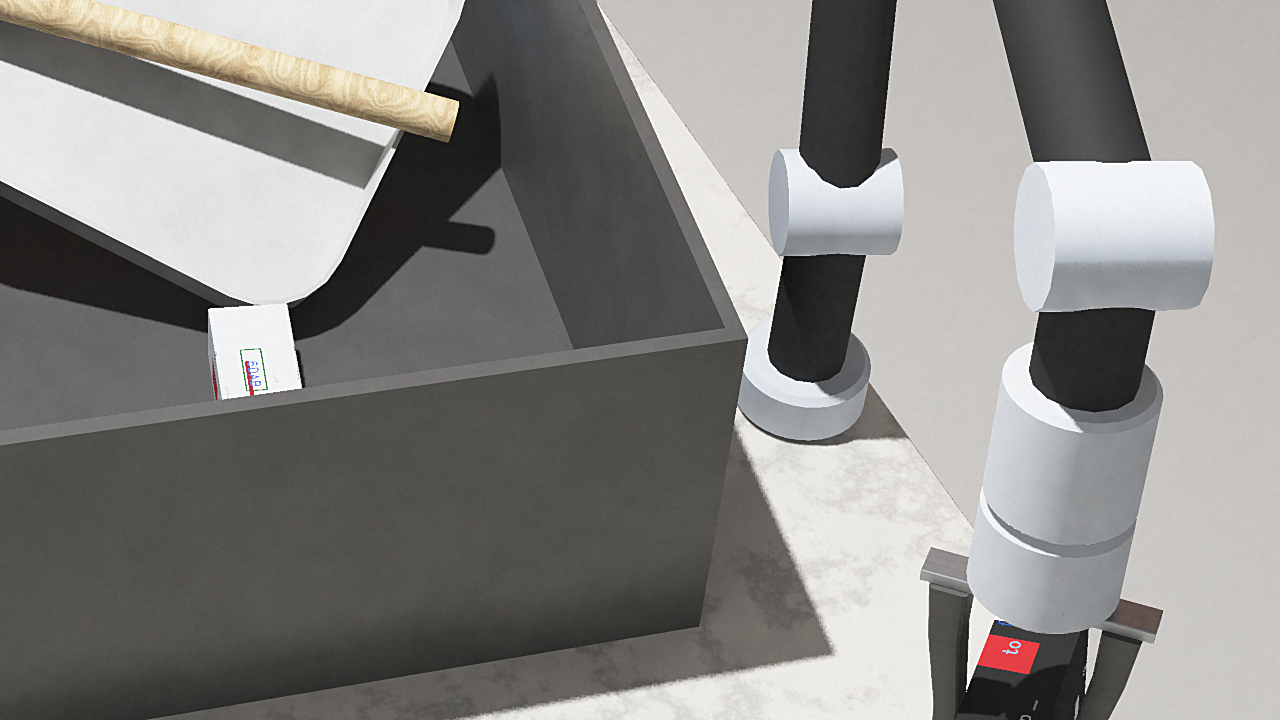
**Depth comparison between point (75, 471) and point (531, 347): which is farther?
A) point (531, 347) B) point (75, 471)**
A

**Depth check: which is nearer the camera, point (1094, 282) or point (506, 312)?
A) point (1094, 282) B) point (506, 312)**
A

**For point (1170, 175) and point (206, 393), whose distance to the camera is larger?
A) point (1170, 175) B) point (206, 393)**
B

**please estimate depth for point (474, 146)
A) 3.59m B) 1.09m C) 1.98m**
C

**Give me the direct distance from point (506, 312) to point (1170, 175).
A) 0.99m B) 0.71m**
B

